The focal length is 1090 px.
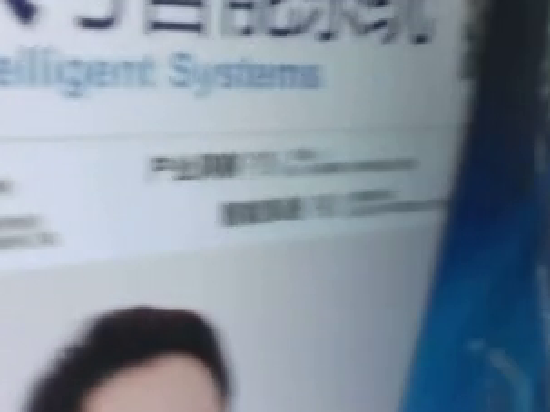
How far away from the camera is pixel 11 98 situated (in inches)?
7.34

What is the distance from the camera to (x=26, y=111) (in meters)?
0.188

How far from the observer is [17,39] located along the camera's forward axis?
0.608ft

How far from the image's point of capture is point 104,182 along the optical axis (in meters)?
0.199
